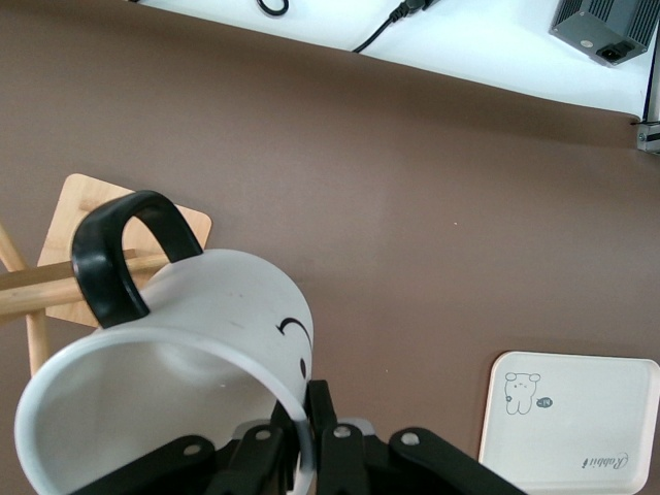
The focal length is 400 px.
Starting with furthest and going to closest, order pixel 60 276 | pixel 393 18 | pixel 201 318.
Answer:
pixel 393 18 > pixel 60 276 > pixel 201 318

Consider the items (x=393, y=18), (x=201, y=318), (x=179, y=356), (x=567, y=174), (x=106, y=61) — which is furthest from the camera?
(x=567, y=174)

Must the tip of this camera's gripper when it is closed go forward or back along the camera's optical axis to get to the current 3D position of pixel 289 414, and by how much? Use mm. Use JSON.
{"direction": "back", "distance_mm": 34}

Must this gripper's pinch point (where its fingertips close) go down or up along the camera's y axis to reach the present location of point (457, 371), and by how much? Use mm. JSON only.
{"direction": "down", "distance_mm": 106}

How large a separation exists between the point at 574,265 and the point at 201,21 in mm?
604

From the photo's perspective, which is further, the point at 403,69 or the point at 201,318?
the point at 403,69

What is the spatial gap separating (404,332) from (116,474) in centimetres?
46.8

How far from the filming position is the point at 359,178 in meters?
0.512

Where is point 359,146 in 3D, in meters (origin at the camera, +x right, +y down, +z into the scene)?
(0.033, -0.134, 0.510)

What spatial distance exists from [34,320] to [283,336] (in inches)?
7.58

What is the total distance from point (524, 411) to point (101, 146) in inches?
26.11

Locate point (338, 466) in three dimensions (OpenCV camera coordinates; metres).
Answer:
(0.001, 0.052, 0.096)

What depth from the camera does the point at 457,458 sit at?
0.103 metres

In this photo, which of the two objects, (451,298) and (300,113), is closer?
(300,113)

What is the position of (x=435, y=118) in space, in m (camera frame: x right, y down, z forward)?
(0.136, -0.178, 0.530)

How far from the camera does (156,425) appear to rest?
17.5cm

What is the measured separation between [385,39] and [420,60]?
2.12 inches

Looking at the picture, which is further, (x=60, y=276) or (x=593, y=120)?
(x=593, y=120)

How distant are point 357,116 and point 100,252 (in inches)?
17.42

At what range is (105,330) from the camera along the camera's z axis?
11.4cm

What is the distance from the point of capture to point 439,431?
0.559m

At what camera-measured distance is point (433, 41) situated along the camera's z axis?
52.9cm

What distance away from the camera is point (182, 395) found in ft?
0.635

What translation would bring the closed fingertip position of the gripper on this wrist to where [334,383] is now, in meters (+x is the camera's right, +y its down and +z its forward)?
(0.012, 0.109, 0.357)

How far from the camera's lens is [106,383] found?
0.160 meters

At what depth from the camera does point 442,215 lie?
1.773 ft

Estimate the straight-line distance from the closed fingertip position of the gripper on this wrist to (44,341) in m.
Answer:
0.187
